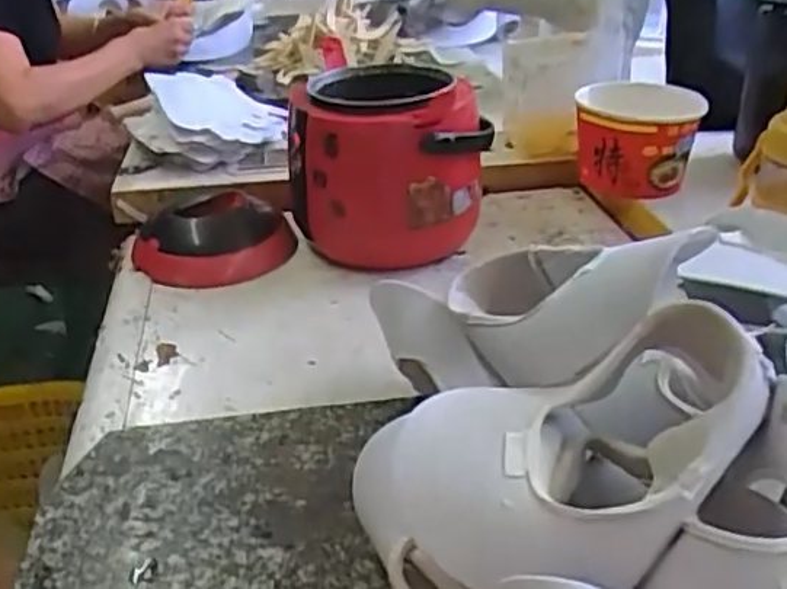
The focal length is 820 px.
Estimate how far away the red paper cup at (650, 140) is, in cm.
84.9
